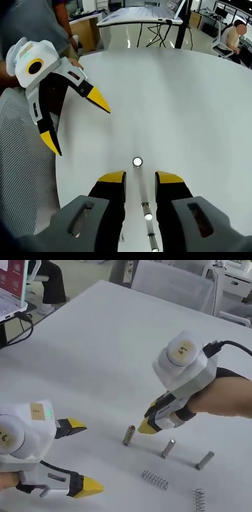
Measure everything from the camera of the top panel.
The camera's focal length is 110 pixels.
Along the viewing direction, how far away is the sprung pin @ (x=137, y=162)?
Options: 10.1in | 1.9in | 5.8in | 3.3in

5.8in

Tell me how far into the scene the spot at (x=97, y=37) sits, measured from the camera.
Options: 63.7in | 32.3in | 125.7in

63.7in

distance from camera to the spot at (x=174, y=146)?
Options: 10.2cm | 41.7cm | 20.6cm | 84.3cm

20.6cm

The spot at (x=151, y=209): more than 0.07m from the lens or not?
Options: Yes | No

Yes

